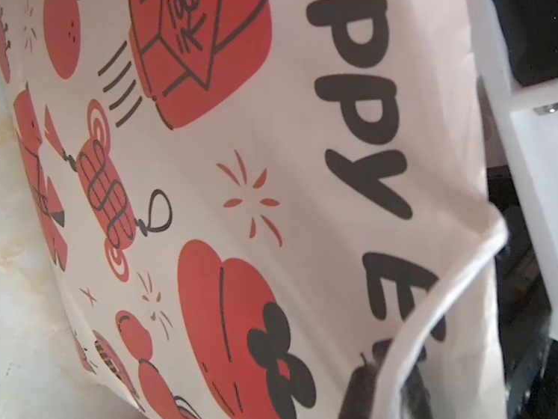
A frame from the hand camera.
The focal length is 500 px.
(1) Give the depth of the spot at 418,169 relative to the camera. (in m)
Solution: 0.079
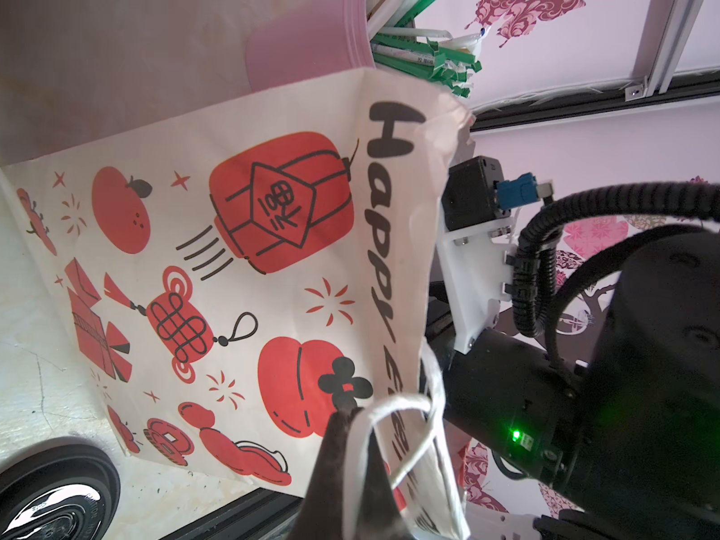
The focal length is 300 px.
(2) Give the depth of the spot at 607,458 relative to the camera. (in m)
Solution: 0.123
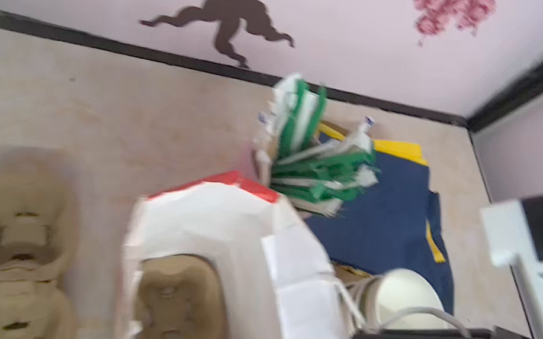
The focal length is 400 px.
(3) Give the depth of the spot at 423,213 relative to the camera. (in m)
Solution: 0.641
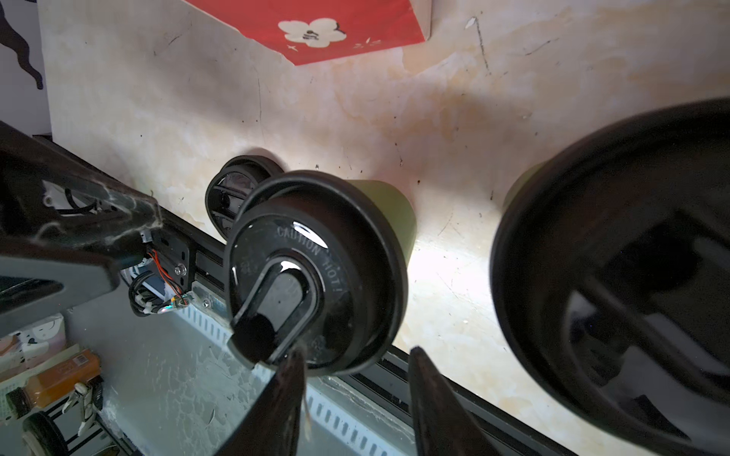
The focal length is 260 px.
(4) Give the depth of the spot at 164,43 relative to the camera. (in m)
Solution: 0.273
